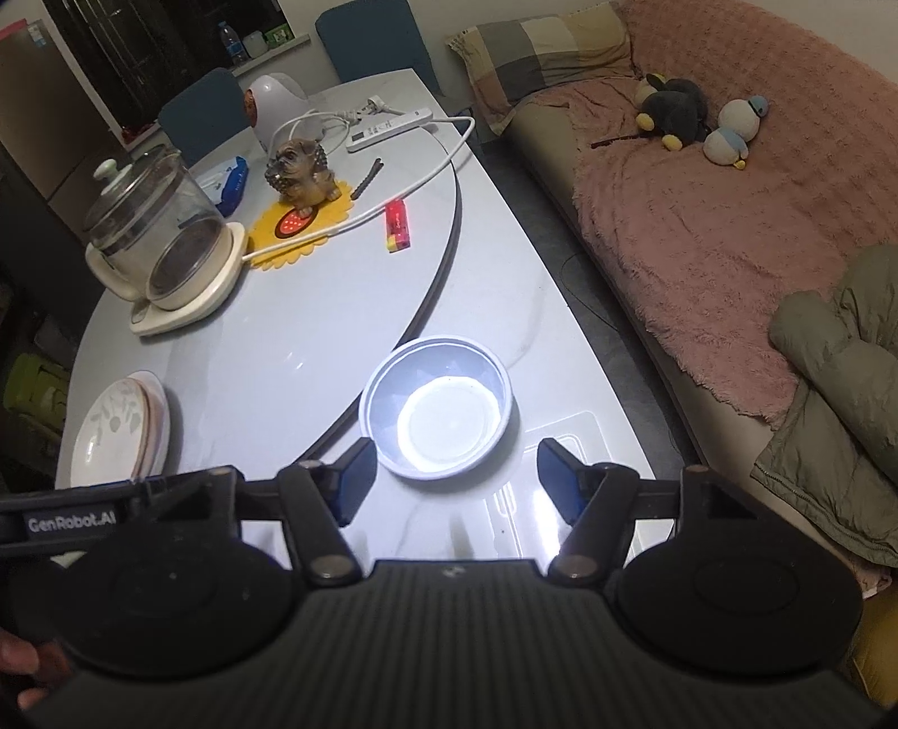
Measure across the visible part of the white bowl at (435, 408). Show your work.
Physical size ≈ 11.9 cm
Edges: (386, 466), (485, 347)
Apparent size = √((485 − 386)² + (466 − 347)²) = 155 px
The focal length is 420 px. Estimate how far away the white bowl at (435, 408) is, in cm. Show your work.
Depth = focal length × physical size ÷ apparent size = 420 × 11.9 ÷ 155 = 32.2 cm
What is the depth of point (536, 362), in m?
0.353
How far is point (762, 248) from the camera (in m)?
0.734
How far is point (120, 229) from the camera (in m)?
0.343
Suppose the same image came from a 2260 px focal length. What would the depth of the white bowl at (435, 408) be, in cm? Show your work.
Depth = focal length × physical size ÷ apparent size = 2260 × 11.9 ÷ 155 = 173.5 cm
